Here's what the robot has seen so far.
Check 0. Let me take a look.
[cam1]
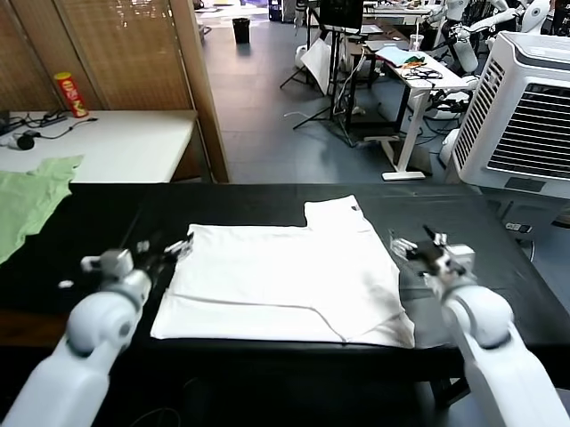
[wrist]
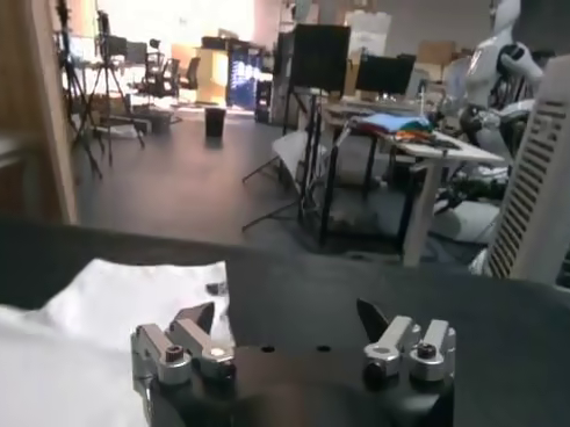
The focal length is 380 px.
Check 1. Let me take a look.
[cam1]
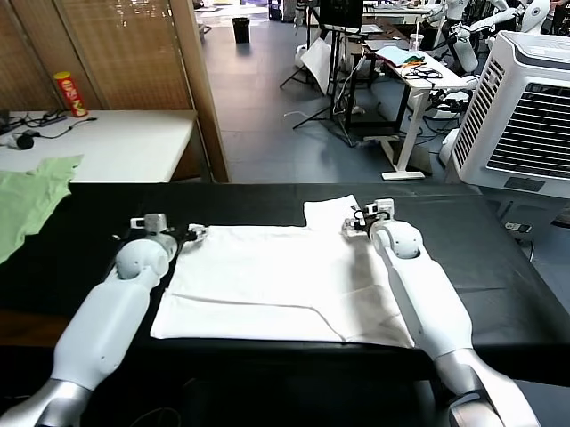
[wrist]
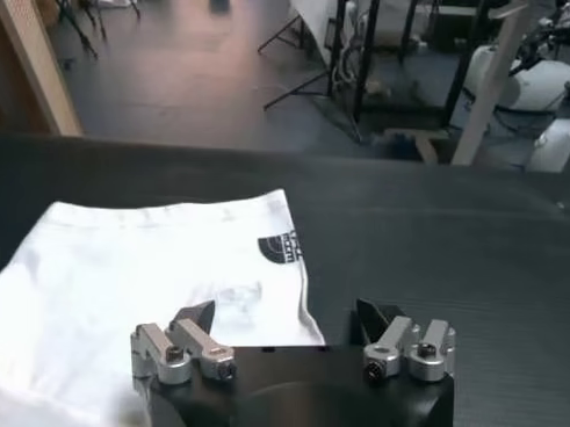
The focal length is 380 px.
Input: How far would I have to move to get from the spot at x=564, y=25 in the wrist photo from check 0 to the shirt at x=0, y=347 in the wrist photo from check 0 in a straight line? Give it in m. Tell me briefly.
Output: Estimated: 8.54 metres.
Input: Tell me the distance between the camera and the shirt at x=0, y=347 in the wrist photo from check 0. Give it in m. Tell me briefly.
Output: The depth is 0.34 metres.
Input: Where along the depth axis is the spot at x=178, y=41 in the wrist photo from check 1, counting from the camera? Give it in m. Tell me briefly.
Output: Around 3.20 metres.
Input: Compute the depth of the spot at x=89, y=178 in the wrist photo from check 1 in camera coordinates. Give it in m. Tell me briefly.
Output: Somewhere near 0.31 metres.
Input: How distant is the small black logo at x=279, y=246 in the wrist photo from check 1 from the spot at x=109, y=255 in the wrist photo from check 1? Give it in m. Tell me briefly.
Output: My estimate is 0.11 metres.
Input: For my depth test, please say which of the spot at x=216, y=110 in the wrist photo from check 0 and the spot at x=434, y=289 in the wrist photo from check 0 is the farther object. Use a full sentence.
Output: That's the spot at x=216, y=110 in the wrist photo from check 0.
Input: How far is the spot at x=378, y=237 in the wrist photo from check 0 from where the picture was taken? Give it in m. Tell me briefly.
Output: I'd estimate 2.54 metres.
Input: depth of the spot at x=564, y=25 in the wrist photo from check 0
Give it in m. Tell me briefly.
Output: Close to 6.53 metres.
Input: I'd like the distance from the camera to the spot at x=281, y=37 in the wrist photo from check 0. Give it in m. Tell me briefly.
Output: That's 2.89 metres.
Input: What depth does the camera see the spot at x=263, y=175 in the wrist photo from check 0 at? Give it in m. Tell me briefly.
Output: Somewhere near 3.71 metres.
